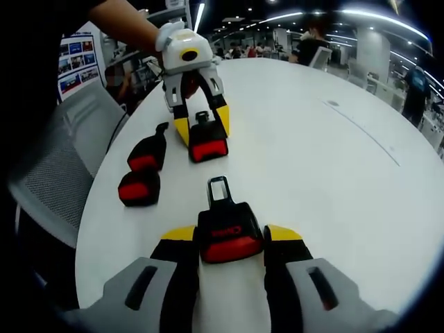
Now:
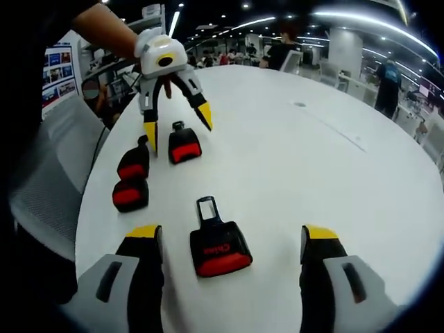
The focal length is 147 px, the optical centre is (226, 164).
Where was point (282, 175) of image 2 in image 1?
[311, 183]
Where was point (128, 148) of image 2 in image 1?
[144, 136]
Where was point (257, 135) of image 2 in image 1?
[287, 133]
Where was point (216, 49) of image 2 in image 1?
[243, 42]
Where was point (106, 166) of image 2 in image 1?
[120, 154]
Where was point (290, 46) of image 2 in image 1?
[319, 43]
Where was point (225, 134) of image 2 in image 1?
[251, 128]
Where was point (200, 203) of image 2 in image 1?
moved
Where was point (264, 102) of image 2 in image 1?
[294, 97]
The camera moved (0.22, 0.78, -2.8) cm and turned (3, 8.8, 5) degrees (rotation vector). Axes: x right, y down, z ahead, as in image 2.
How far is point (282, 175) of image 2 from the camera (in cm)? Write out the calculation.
Match in image 1: (311, 183)
Lens distortion: too large to triangulate
Depth by eye ≈ 19.6 cm
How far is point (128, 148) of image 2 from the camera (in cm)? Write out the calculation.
Match in image 1: (144, 136)
Lens distortion: too large to triangulate
Depth by eye ≈ 29.0 cm
